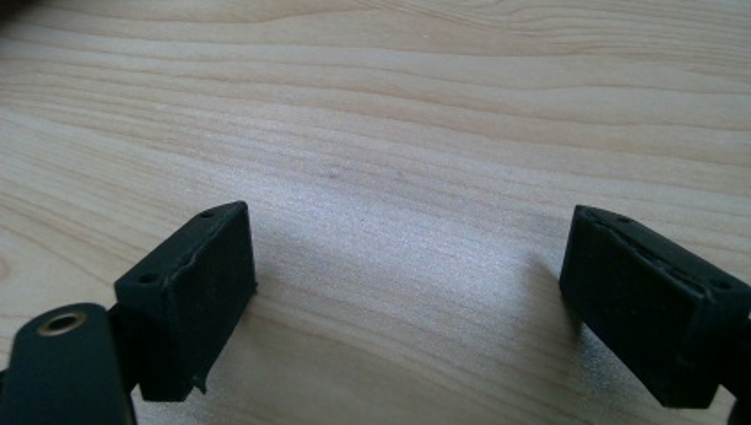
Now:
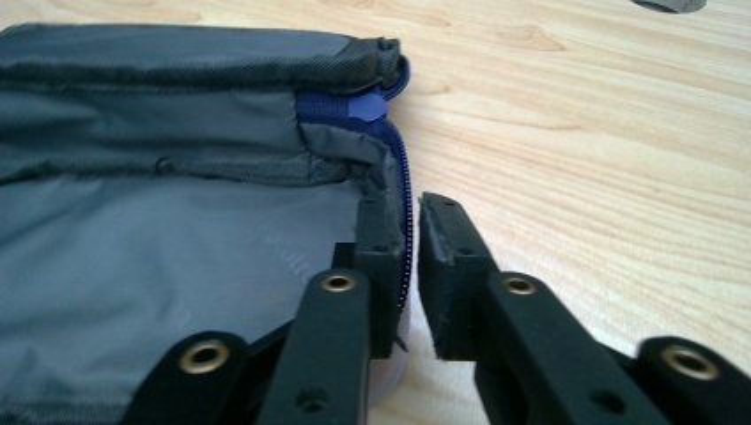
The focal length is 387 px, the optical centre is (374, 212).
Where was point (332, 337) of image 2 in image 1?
on the gripper
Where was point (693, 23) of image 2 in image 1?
out of view
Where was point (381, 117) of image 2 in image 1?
out of view
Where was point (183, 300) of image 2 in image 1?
out of view
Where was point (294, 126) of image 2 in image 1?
out of view
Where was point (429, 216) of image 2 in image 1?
on the gripper
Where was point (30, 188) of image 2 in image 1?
out of view
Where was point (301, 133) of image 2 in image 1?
out of view
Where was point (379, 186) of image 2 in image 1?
out of view
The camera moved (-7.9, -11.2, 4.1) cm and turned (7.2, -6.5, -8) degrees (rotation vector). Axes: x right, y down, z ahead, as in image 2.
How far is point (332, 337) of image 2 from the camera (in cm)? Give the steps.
Same point in image 1: it moves with the camera, so can't triangulate
Depth by eye ≈ 5.8 cm
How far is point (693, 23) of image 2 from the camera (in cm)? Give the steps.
Same point in image 1: out of view, so can't triangulate
Depth by eye ≈ 22.9 cm
